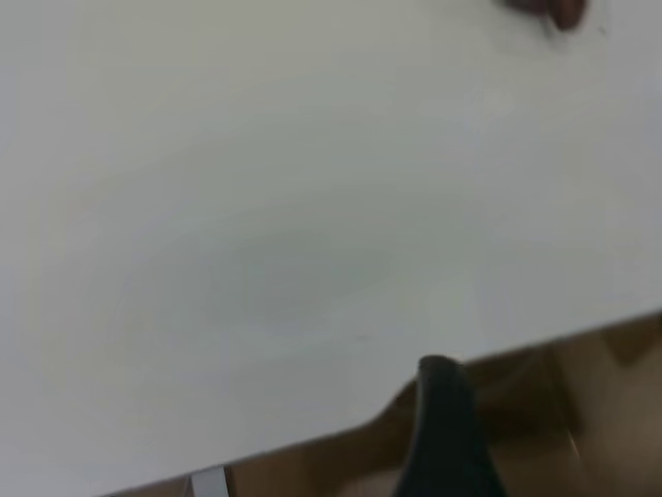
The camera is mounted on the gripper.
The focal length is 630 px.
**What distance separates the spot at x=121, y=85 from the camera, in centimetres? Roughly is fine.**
It's 53 cm away.

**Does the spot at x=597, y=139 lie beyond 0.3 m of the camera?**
Yes.

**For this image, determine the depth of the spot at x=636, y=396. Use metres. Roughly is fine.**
The spot at x=636, y=396 sits about 1.20 m away.

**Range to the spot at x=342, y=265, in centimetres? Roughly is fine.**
The camera is 47 cm from the spot at x=342, y=265.

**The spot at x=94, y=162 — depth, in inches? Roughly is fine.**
About 20 in.

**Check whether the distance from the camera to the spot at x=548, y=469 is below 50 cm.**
No.

